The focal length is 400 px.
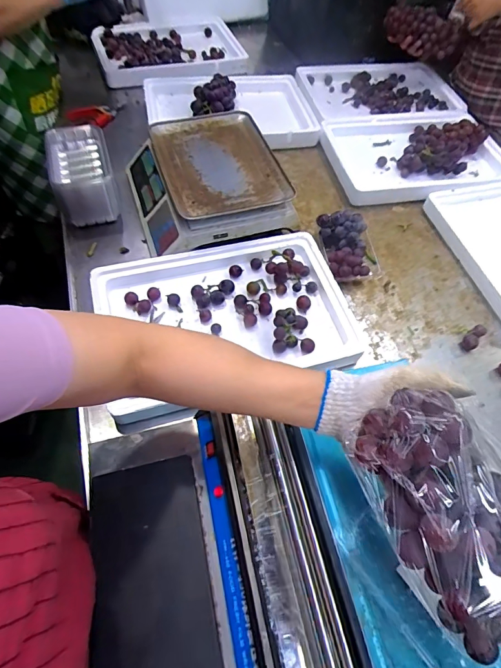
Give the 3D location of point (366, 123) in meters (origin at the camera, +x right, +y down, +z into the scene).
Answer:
(0.336, -0.610, 1.156)

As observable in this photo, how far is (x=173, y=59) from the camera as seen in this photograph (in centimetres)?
135.0

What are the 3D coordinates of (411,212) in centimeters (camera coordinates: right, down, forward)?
(40.2, -30.2, 99.4)

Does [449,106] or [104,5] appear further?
[449,106]

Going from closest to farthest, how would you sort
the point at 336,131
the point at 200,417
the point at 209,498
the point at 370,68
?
1. the point at 209,498
2. the point at 200,417
3. the point at 336,131
4. the point at 370,68

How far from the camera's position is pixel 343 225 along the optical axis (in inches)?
33.51

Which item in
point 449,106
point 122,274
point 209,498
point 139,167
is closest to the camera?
point 209,498

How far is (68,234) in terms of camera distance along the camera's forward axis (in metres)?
0.867

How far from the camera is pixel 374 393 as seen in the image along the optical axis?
1.206 feet

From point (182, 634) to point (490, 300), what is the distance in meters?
0.838

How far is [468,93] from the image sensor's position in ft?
4.148

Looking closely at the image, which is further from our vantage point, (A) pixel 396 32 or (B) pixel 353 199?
(A) pixel 396 32

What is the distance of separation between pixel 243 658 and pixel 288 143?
3.798 feet

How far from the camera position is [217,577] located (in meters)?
0.448

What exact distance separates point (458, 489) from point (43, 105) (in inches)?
51.38

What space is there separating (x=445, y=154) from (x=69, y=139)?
0.930m

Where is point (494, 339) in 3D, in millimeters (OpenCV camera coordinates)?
(481, 11, 787)

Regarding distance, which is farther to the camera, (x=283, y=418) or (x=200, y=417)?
(x=200, y=417)

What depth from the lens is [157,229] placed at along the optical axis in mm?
847

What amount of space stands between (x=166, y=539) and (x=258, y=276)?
515 millimetres

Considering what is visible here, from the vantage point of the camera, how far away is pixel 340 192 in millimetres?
1088

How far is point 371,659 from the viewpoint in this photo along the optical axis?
0.369m

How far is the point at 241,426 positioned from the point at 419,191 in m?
0.798
